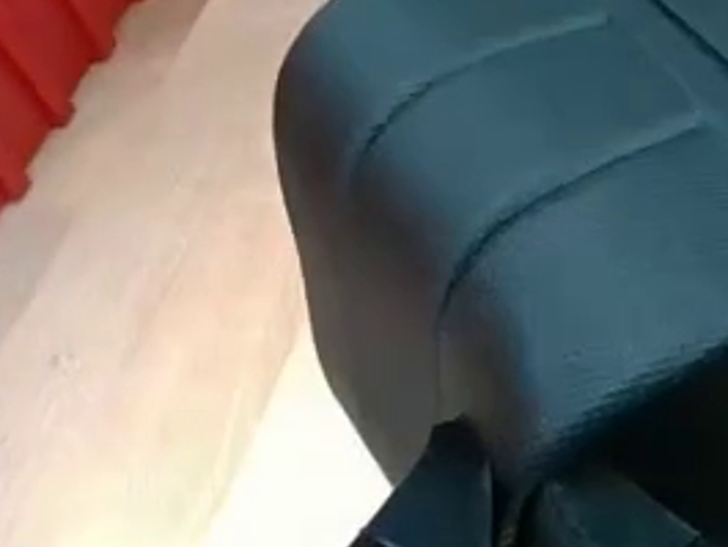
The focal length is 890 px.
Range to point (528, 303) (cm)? Around 9.2 cm
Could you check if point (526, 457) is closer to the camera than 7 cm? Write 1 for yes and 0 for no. 0
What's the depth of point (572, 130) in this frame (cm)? Around 10.2 cm
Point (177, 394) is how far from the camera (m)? Around 0.240 m
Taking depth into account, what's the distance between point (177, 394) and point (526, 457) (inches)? Around 6.6 in
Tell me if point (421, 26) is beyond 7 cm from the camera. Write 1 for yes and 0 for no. 1
